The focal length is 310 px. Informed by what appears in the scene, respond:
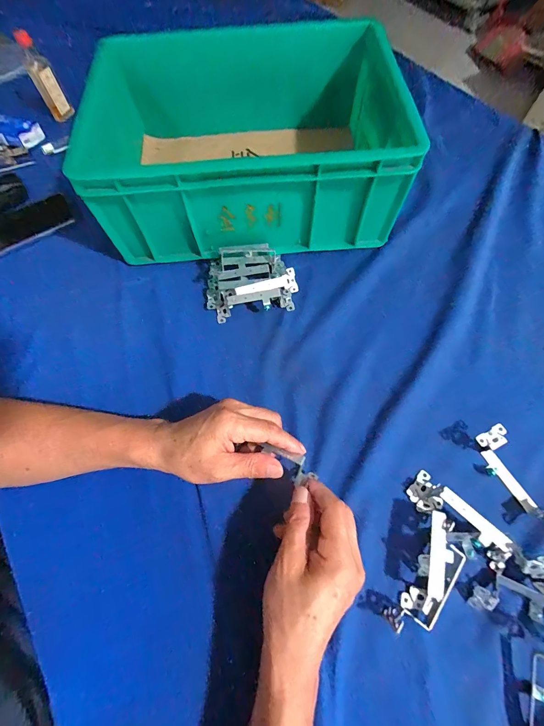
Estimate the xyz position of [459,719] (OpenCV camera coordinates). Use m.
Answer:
(0.158, 0.300, 0.263)

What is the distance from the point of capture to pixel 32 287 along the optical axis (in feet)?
1.451

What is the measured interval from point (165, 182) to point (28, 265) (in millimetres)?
266

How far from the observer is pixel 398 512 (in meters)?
0.327

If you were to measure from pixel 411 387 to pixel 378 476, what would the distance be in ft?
0.367

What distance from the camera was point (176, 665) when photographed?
0.294 metres

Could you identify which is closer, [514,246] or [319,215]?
[319,215]

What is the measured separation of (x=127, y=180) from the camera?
334 millimetres

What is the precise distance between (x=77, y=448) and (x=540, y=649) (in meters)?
0.457

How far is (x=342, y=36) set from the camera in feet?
1.501

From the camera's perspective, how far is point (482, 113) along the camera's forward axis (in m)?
0.581

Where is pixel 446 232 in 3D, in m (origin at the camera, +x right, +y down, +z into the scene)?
(0.264, -0.197, 0.472)

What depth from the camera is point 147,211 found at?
0.380 metres

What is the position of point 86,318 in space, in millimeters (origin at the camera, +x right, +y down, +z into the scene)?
(-258, -62, 435)

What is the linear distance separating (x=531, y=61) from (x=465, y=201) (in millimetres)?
2191

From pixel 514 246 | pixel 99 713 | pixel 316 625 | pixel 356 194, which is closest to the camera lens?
pixel 316 625

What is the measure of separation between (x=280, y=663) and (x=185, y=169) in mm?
447

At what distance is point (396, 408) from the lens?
0.364 m

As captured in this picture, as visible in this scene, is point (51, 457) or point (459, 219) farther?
point (459, 219)

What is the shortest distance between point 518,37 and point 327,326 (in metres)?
2.508

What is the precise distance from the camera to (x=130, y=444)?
30.4 cm

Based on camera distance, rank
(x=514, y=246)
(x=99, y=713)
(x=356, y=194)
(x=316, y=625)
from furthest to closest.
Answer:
(x=514, y=246) > (x=356, y=194) > (x=99, y=713) > (x=316, y=625)
